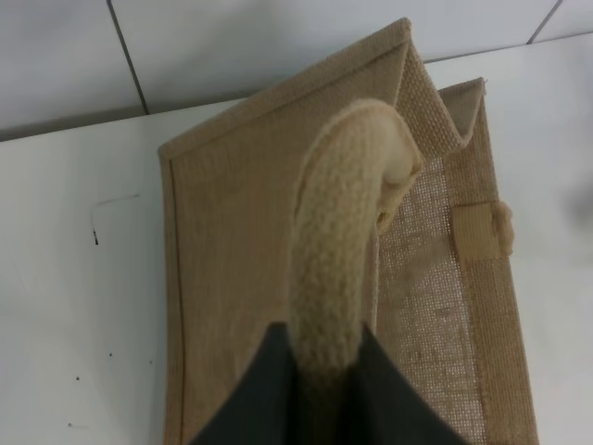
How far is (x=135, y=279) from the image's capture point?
50.3cm

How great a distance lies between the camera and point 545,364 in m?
0.51

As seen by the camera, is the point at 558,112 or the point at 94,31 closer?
the point at 94,31

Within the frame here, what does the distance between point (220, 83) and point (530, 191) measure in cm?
31.9

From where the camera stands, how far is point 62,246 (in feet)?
1.66

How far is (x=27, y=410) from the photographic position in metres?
0.47

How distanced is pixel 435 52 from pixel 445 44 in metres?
0.01

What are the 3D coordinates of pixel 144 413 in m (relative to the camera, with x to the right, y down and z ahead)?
(-0.126, 0.162, 0.473)

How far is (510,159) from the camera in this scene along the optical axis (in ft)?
1.85

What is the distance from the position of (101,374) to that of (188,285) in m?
0.11

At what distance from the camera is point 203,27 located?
45.3cm

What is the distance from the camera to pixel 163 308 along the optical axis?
19.62 inches

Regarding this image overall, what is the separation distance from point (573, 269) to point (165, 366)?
0.39 meters

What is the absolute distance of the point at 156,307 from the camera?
498 millimetres

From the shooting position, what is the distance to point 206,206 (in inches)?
17.09

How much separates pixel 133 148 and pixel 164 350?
0.19 meters

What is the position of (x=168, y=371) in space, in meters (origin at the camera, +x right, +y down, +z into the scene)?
(-0.107, 0.128, 0.477)

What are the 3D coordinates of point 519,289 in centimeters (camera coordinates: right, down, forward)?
(20.9, 6.6, 52.9)

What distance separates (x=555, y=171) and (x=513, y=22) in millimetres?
152

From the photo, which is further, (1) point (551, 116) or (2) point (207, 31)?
(1) point (551, 116)
